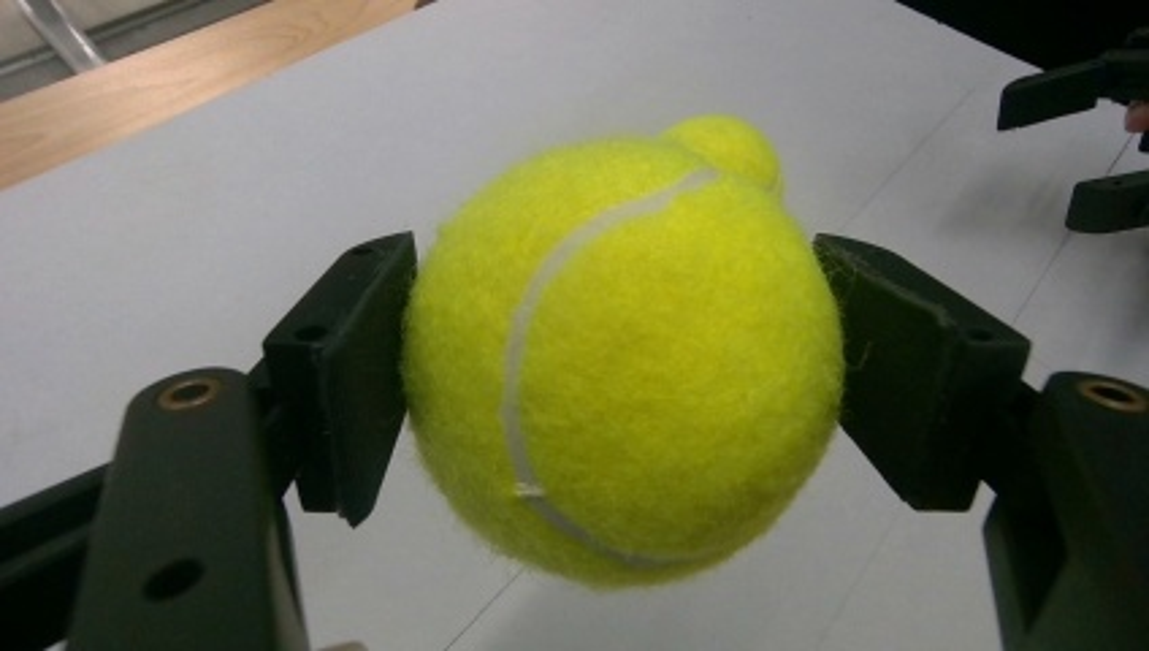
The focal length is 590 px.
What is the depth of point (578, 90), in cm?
35.6
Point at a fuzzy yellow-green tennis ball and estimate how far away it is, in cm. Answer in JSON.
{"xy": [624, 345], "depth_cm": 7.6}
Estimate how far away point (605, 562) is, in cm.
8.4
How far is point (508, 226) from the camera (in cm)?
8.4
